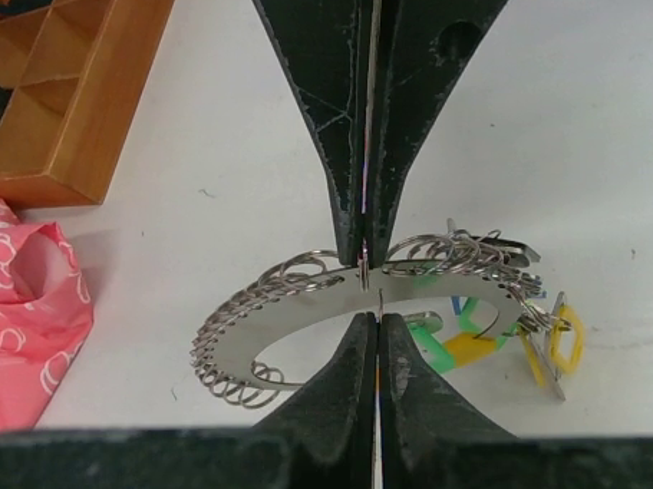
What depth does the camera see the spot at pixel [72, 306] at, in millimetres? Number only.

388

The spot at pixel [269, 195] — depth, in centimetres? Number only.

37

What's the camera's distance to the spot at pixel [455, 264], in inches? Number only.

6

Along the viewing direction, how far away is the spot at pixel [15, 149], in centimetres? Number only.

48

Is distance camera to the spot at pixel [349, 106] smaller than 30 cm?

Yes

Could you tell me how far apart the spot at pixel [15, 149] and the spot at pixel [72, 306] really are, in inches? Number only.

7

